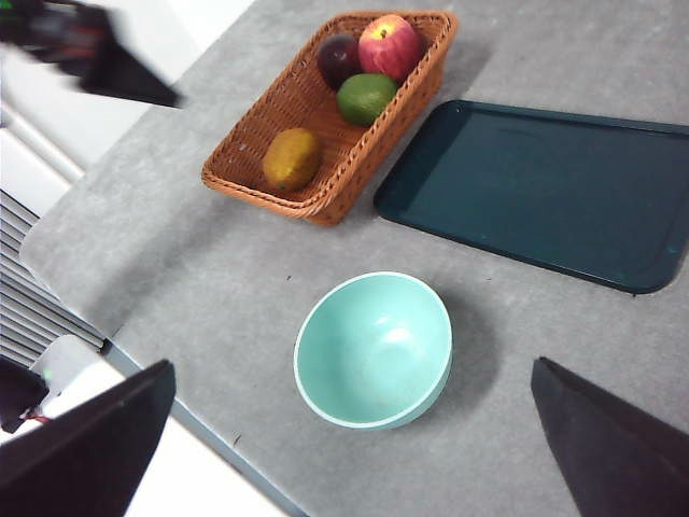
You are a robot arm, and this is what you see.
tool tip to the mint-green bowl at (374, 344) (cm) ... 28
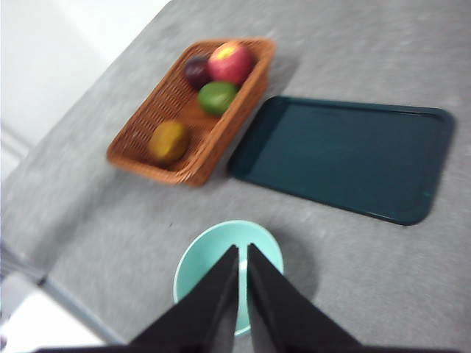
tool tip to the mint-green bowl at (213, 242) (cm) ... 26
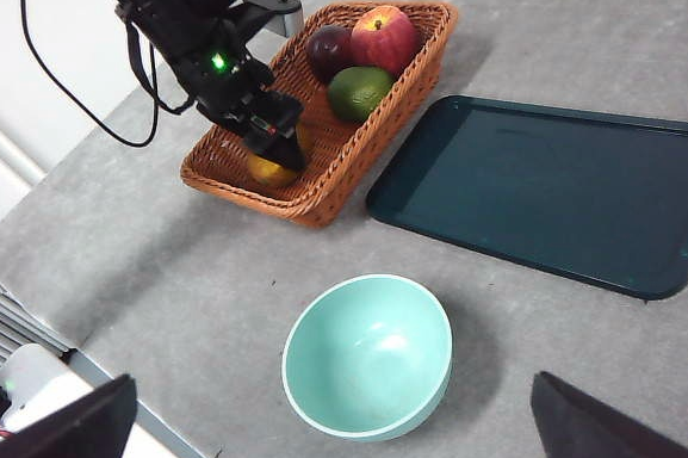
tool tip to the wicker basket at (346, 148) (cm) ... 38
